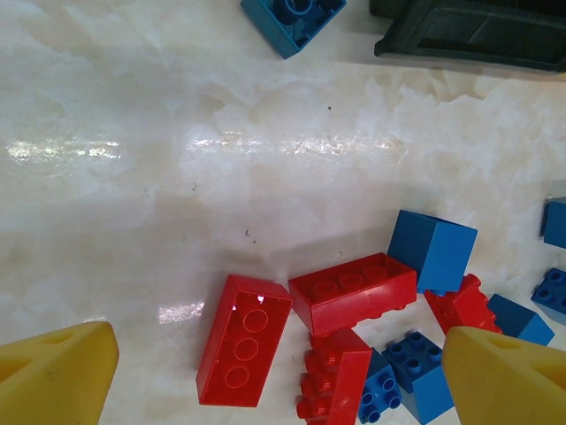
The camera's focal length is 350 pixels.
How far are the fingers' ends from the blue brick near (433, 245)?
5.0 inches
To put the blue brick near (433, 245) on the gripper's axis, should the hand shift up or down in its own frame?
down
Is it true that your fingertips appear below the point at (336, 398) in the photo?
no
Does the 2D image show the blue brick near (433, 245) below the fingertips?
no
